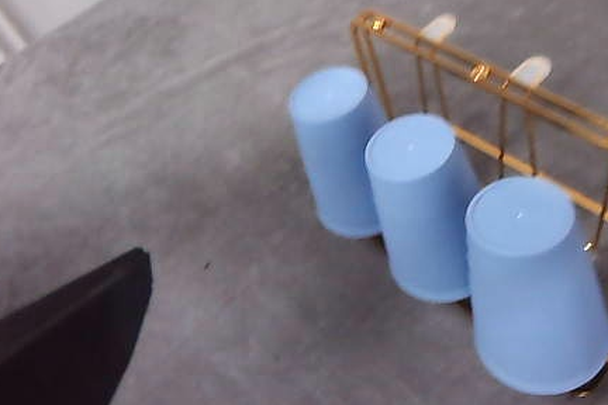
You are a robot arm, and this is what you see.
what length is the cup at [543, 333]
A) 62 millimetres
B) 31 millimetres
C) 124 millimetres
C
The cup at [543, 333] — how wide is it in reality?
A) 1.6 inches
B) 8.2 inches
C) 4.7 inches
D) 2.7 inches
D
